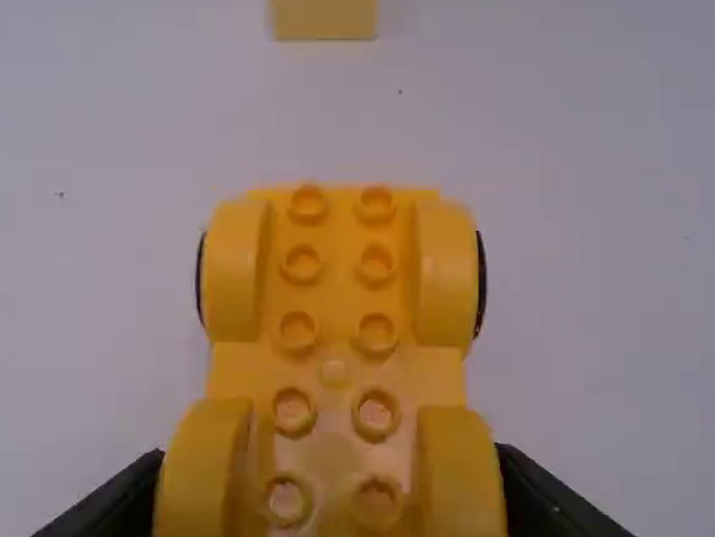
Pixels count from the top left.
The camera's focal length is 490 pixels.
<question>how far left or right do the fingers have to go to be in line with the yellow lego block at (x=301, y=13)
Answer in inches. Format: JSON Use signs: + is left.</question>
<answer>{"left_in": 0.3}</answer>
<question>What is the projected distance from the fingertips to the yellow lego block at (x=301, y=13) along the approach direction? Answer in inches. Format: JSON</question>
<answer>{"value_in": 4.0}</answer>
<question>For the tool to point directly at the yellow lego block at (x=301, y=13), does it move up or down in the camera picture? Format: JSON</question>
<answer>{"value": "up"}</answer>
